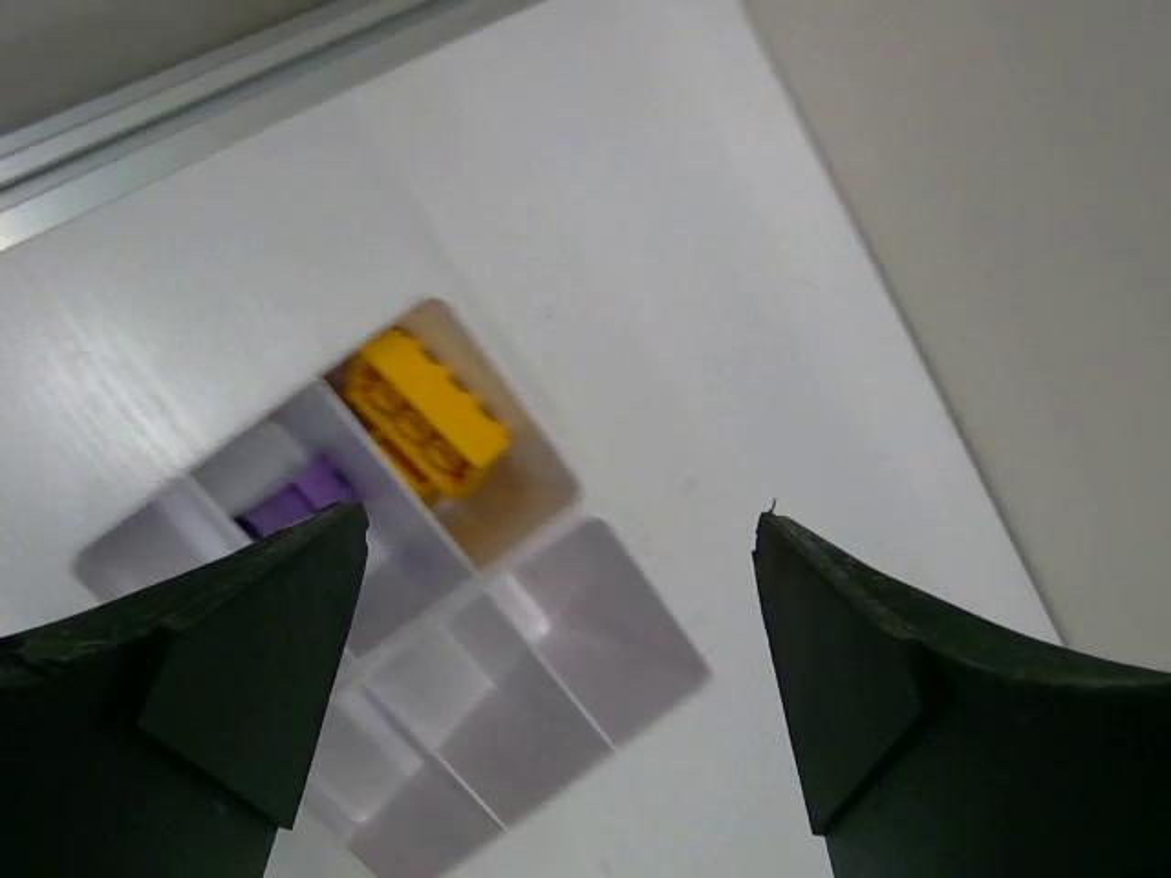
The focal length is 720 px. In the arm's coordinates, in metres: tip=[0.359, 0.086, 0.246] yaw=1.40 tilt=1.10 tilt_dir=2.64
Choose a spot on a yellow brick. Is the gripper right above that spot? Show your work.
Yellow brick: pixel (425, 414)
Going straight down, the gripper lands at: (312, 527)
Offset right in the picture ≈ 0.016 m
Offset up in the picture ≈ 0.041 m
Picture right, in the arm's axes = (cos(yaw), sin(yaw)) = (cos(1.40), sin(1.40)) = (0.170, 0.985)
Picture up, in the arm's axes = (-sin(yaw), cos(yaw)) = (-0.985, 0.170)
Move = offset right · picture right + offset up · picture up = 0.016 · (0.170, 0.985) + 0.041 · (-0.985, 0.170) = (-0.038, 0.023) m
Target = tip + move = (0.359, 0.086) + (-0.038, 0.023) = (0.321, 0.109) m
Length of the move = √((-0.038)² + 0.023²) = 0.044 m
Lined up (within 0.02 m)? 0.044 ≥ 0.02, so no
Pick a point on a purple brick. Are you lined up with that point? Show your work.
Purple brick: pixel (297, 500)
Going straight down, the gripper lands at: (312, 527)
Offset right in the picture ≈ -0.019 m
Offset up in the picture ≈ 0.010 m
Picture right, in the arm's axes = (cos(yaw), sin(yaw)) = (cos(1.40), sin(1.40)) = (0.170, 0.985)
Picture up, in the arm's axes = (-sin(yaw), cos(yaw)) = (-0.985, 0.170)
Move = offset right · picture right + offset up · picture up = -0.019 · (0.170, 0.985) + 0.010 · (-0.985, 0.170) = (-0.013, -0.017) m
Target = tip + move = (0.359, 0.086) + (-0.013, -0.017) = (0.346, 0.069) m
Length of the move = √((-0.013)² + (-0.017)²) = 0.021 m
Lined up (within 0.02 m)? 0.021 ≥ 0.02, so no
